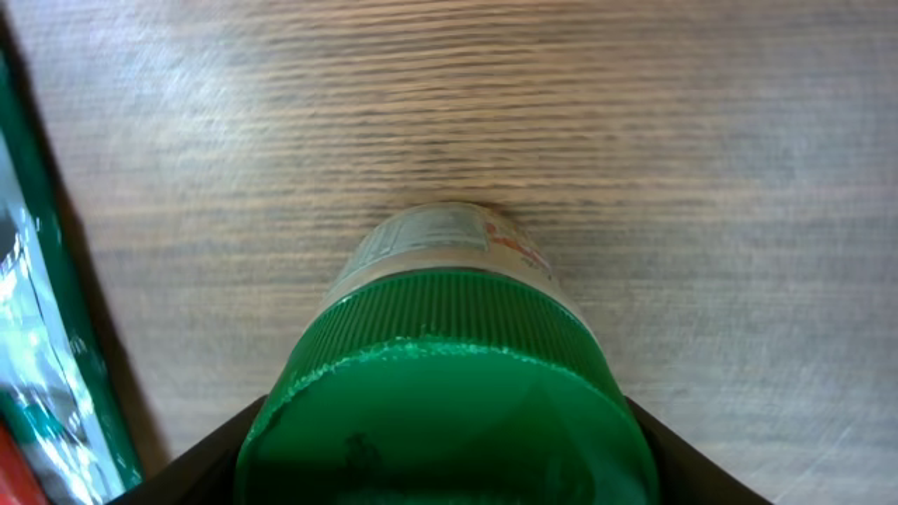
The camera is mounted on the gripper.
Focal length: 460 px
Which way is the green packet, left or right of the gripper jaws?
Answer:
left
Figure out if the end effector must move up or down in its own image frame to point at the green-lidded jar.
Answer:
up
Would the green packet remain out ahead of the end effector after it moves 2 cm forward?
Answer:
yes
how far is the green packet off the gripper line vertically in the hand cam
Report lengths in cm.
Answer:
down by 4.6 cm
